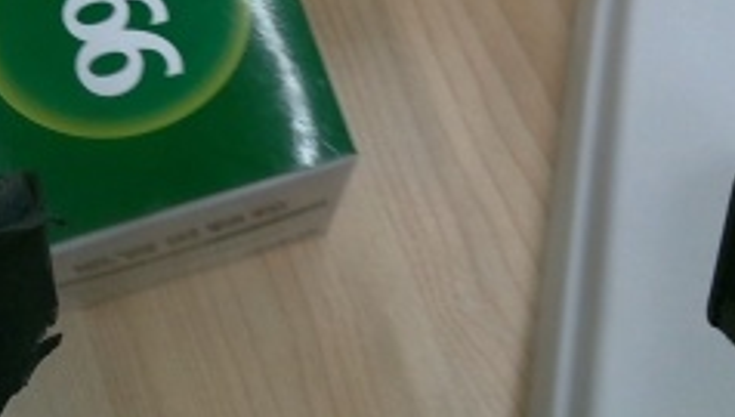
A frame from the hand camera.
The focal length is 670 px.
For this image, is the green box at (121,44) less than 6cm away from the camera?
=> no
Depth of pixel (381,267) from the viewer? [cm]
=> ~20.0cm
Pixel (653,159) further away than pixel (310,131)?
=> yes
